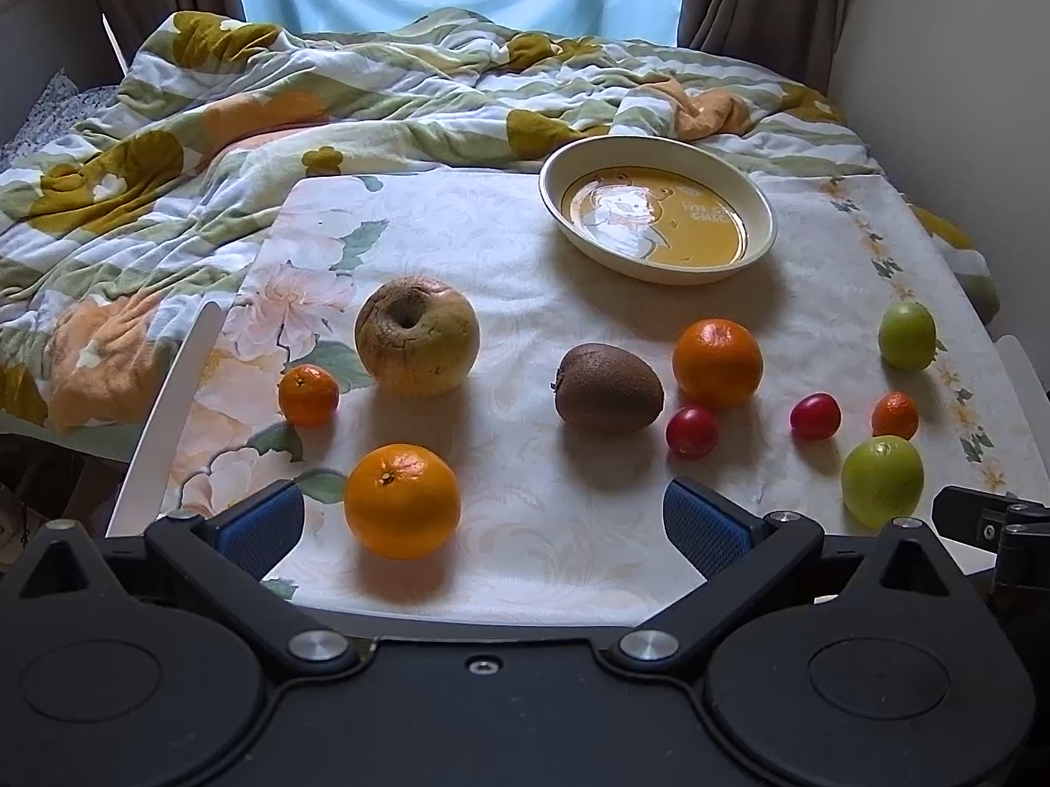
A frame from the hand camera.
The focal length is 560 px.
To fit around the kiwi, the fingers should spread 6.2 centimeters.
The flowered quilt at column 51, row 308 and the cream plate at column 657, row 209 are 81.9 centimeters apart.
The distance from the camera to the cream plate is 44.8 centimeters.
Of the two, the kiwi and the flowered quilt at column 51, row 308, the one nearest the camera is the kiwi.
